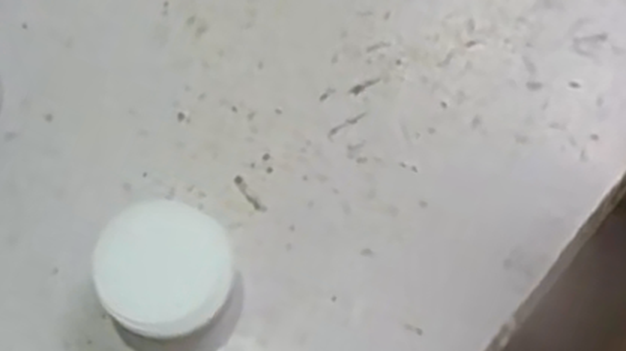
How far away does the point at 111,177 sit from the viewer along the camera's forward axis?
0.477 meters

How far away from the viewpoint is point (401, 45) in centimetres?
50.6

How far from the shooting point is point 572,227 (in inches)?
18.19

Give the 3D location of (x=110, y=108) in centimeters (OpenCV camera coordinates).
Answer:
(-10.8, -3.6, 49.5)

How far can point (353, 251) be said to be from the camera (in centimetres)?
46.3

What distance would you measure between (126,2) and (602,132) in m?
0.262

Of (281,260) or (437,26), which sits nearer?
(281,260)

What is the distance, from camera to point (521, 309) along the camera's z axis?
45.3 cm

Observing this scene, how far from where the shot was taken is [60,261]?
1.502ft

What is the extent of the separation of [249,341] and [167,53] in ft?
0.548

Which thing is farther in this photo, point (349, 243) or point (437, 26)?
point (437, 26)

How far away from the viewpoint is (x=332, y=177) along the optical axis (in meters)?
0.478

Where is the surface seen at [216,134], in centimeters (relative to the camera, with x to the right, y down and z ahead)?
(-5.0, -2.1, 48.8)

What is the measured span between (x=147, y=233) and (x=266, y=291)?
2.61 inches

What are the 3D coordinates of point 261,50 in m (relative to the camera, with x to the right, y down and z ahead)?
(-0.028, -0.067, 0.509)

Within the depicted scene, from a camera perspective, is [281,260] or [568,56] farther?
[568,56]

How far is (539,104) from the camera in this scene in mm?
493

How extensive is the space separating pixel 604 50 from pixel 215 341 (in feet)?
0.831

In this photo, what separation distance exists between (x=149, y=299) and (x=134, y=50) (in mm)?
158

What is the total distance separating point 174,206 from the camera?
43.5 cm

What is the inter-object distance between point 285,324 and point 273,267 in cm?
2.9
